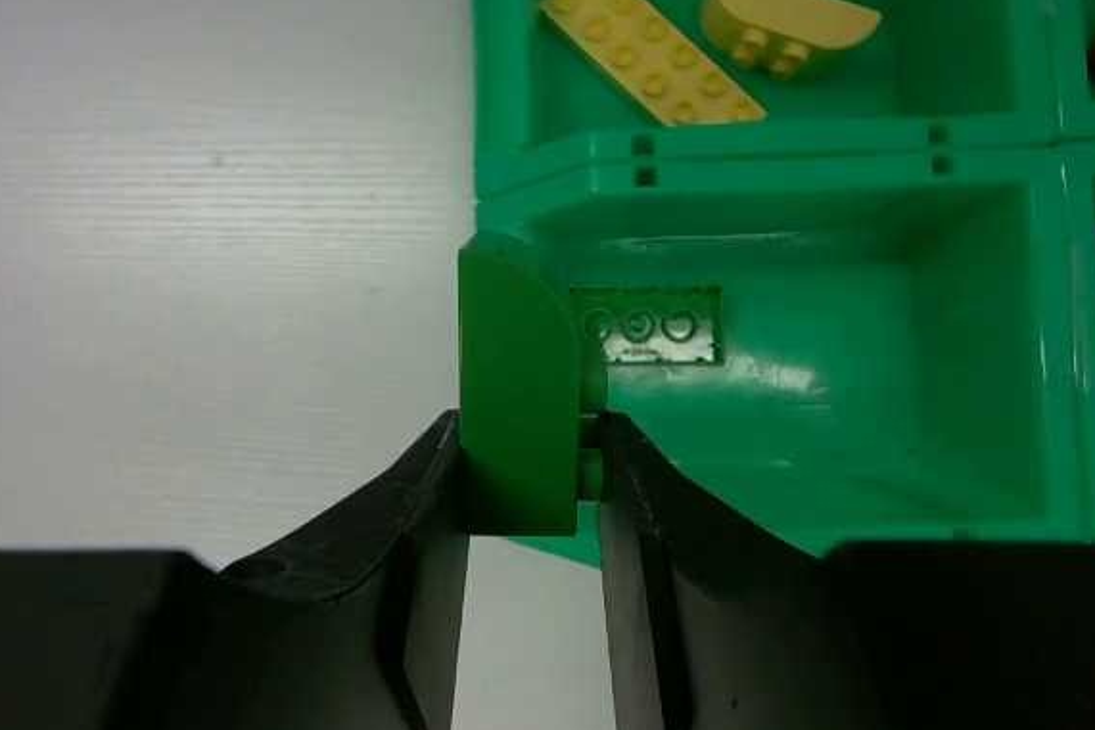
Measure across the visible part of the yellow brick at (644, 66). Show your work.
Actual size ≈ 3.1 cm
Edge pixels: (624, 89), (677, 31)
Apparent size = √((677 − 624)² + (89 − 31)²) = 79 px
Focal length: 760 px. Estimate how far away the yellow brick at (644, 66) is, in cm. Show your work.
Depth = focal length × actual size / apparent size = 760 × 3.1 / 79 = 29.8 cm
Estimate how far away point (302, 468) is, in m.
0.30
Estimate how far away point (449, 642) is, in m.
0.11
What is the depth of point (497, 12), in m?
0.27
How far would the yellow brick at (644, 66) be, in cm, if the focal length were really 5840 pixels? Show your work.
Depth = focal length × actual size / apparent size = 5840 × 3.1 / 79 = 229.2 cm
